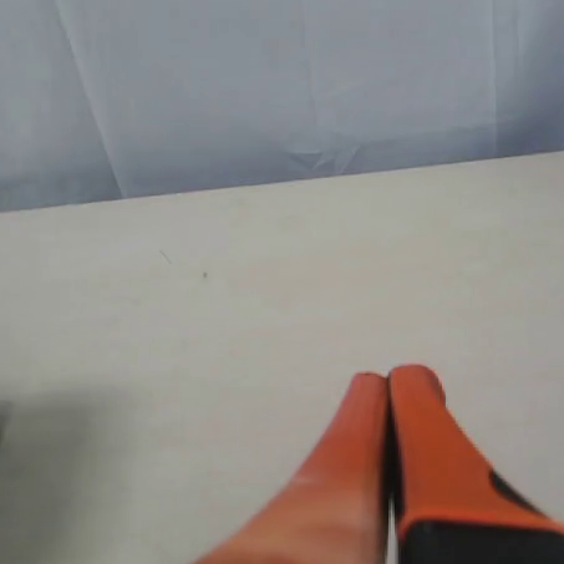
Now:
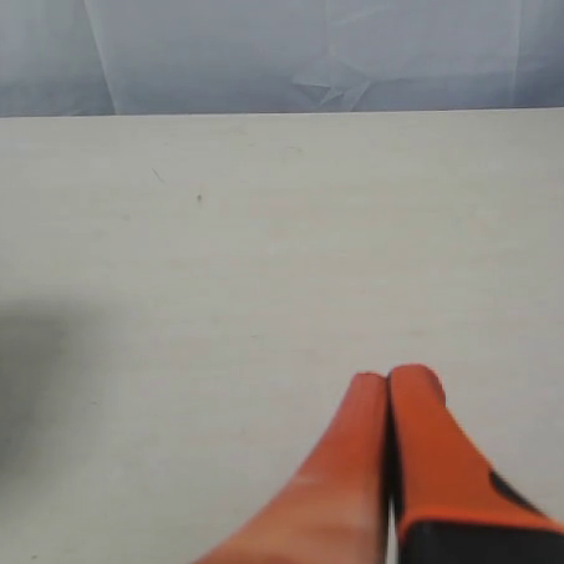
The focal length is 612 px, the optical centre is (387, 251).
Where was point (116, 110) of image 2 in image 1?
[123, 194]
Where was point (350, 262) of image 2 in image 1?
[350, 326]
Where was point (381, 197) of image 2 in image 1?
[376, 258]
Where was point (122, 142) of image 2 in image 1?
[130, 226]
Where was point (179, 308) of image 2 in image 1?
[193, 385]
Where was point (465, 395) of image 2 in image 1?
hidden
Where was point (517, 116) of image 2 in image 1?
[499, 166]
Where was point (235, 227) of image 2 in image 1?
[241, 300]
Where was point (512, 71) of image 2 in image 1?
[492, 123]
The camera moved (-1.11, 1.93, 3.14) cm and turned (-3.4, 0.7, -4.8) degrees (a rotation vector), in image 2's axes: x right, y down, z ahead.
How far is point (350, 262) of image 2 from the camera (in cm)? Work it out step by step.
Match in image 1: (350, 326)
Lens distortion: small
With the camera's turn undone = (350, 326) rotated by (3.4, -0.7, 4.8) degrees = (338, 286)
Shift in y = 286 − 262 = 24 px
Pixels from centre = 286 − 251 = 35 px
Depth = (focal length × move down − pixels from centre × move ahead) / shift = (612 × 1.93 − 35 × 3.14) / 24 = (1181.16 − 109.9) / 24 = 1071.26 / 24 = 44.6 cm
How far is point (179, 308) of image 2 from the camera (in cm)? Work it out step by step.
Match in image 1: (193, 385)
Lens distortion: small
With the camera's turn undone = (193, 385) rotated by (3.4, -0.7, 4.8) degrees = (178, 331)
Shift in y = 331 − 308 = 23 px
Pixels from centre = 331 − 251 = 80 px
Depth = (focal length × move down − pixels from centre × move ahead) / shift = (612 × 1.93 − 80 × 3.14) / 23 = (1181.16 − 251.2) / 23 = 929.96 / 23 = 40.4 cm
